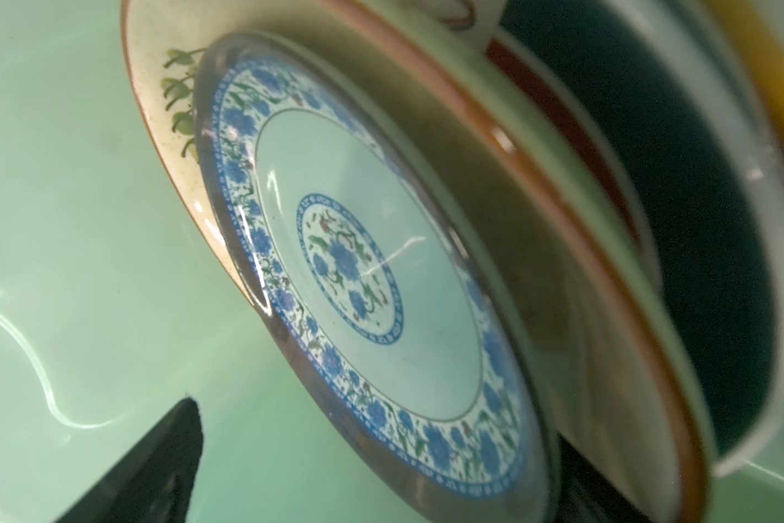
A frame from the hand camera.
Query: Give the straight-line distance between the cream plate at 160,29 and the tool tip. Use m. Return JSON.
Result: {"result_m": 0.110}
